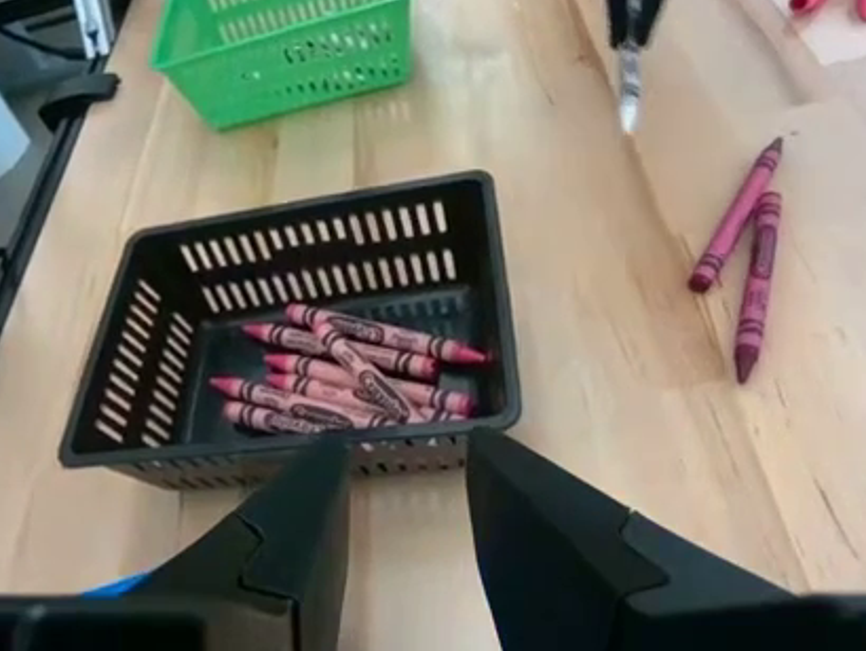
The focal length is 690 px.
Along the approach axis only, how far from the fingertips to the maroon crayon @ (750, 328) (inches)?
5in
How far sideways must you move the gripper to be aligned with the maroon crayon @ (750, 328) (inches)?
Right by 5in
Would a move to the left bring the gripper in line with the pink crayon @ (761, 174)?
No
How far the fingers are from the black basket @ (385, 254) (inches)?
7in
